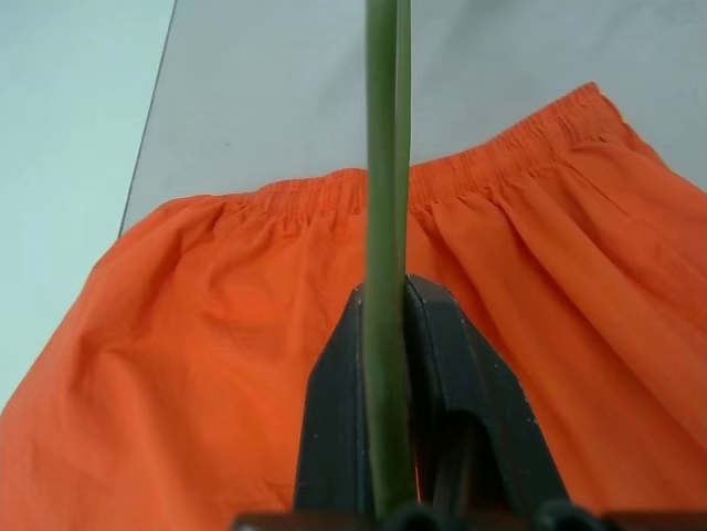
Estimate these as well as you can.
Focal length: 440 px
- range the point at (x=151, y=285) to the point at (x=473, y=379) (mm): 193
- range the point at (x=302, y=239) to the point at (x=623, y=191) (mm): 145
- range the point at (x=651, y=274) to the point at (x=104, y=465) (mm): 226
